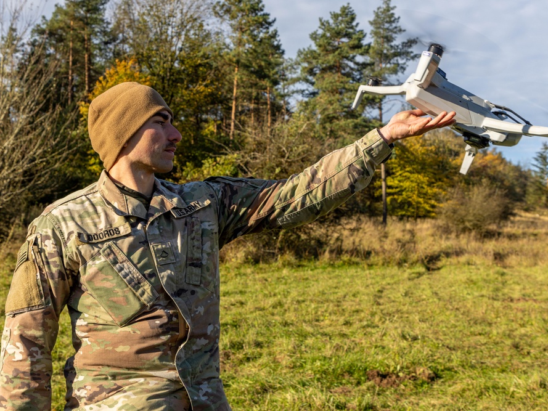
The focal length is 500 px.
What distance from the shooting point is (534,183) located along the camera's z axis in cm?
6122

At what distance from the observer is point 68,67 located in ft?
105

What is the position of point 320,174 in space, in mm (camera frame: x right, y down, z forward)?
(209, -140, 2235)

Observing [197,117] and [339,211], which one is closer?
[339,211]

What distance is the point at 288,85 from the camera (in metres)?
30.7

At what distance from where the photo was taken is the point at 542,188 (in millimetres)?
56527

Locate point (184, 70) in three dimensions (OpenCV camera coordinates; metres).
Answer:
(-4.79, -7.20, 26.93)

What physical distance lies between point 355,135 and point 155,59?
10.9 meters

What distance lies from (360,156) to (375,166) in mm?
92

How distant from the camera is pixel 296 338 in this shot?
613cm

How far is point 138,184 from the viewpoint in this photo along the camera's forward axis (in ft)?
6.95

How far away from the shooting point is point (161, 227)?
2.02 meters

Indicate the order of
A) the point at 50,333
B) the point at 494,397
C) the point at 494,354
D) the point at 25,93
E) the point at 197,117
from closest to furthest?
the point at 50,333 < the point at 494,397 < the point at 494,354 < the point at 25,93 < the point at 197,117

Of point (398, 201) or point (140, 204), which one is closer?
point (140, 204)

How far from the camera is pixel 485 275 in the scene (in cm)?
1126

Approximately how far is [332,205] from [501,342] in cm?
524

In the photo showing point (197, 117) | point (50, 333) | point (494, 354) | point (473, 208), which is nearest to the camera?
point (50, 333)

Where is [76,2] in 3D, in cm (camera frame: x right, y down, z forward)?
(-1261, -1293, 3232)

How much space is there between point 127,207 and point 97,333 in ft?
1.60

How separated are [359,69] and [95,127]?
2837 centimetres

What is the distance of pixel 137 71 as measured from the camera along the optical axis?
977 inches

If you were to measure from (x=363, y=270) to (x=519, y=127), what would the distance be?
966cm

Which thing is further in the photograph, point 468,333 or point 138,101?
point 468,333
